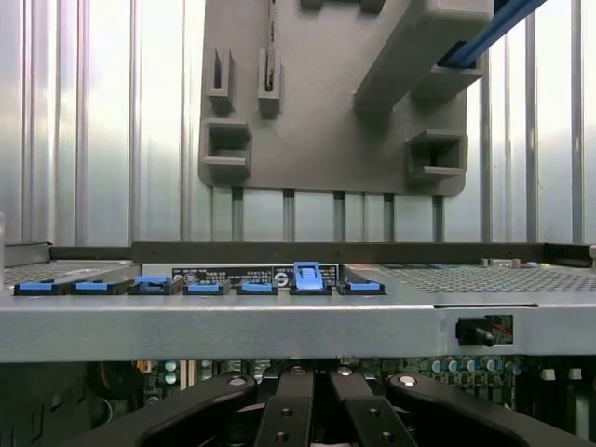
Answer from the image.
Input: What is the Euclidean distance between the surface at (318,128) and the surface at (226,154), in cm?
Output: 7.4
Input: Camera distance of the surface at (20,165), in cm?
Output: 26.7
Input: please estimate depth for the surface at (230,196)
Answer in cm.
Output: 28.2
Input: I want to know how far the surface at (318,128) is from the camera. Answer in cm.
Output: 28.4
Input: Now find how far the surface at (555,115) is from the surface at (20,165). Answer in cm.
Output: 42.3
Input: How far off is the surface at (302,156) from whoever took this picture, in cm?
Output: 28.3
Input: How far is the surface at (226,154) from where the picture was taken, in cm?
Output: 26.5
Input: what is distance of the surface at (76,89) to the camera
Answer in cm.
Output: 27.3
